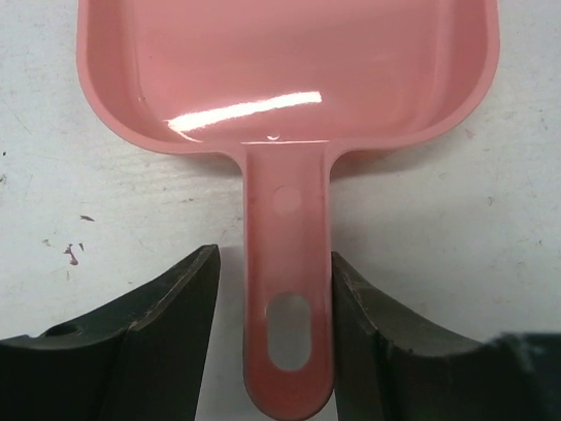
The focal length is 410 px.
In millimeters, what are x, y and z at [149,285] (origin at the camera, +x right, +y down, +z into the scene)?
(-34, 19, 104)

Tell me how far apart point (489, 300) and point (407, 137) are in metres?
0.078

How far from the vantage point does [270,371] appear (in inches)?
4.70

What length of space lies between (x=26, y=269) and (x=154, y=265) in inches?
2.11

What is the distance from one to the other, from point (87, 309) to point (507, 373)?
0.165 meters

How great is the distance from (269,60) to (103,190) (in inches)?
3.31

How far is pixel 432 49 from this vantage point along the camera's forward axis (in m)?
0.157

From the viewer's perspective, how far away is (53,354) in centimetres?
4.7

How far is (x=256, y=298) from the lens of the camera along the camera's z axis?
0.412ft

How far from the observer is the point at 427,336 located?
73mm

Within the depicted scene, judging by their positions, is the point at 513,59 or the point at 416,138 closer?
the point at 416,138

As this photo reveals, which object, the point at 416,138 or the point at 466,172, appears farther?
the point at 466,172

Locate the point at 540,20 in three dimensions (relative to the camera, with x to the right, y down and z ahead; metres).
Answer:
(0.101, -0.074, 0.155)

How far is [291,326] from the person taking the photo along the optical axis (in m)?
0.153

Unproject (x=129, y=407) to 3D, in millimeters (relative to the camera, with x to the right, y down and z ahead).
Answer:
(-26, 34, 70)

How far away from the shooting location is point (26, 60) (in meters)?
0.164

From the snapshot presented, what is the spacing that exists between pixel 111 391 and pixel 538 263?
6.18 inches

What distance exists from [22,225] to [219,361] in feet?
0.320

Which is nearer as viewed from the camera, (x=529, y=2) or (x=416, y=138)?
(x=416, y=138)

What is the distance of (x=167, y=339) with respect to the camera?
0.296 feet

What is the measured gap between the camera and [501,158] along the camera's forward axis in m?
0.156
